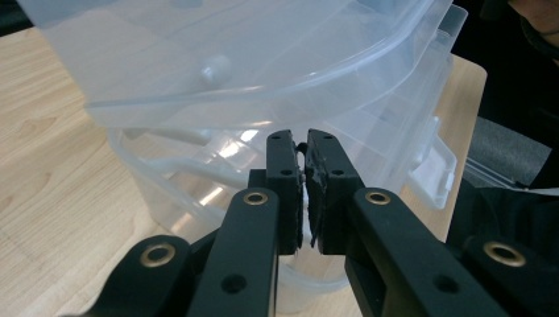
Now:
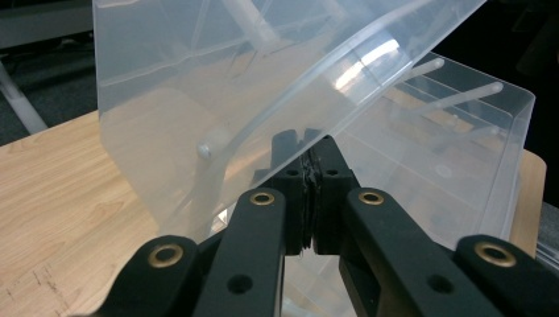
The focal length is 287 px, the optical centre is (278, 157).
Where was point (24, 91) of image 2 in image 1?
out of view
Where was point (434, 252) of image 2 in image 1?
on the gripper
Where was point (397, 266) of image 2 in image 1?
on the gripper
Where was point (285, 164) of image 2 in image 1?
moved
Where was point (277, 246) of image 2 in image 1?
on the gripper
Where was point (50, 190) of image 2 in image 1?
out of view
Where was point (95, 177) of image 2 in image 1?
[21, 96]
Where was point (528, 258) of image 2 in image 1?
on the gripper
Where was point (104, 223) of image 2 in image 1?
[35, 137]
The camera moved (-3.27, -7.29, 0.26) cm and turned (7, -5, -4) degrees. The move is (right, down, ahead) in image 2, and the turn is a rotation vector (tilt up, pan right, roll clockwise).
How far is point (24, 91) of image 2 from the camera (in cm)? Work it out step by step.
Match in image 1: out of view, so can't triangulate
Estimated depth: about 142.3 cm
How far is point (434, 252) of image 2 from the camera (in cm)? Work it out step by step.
Match in image 1: it moves with the camera, so can't triangulate
Estimated depth: about 5.7 cm
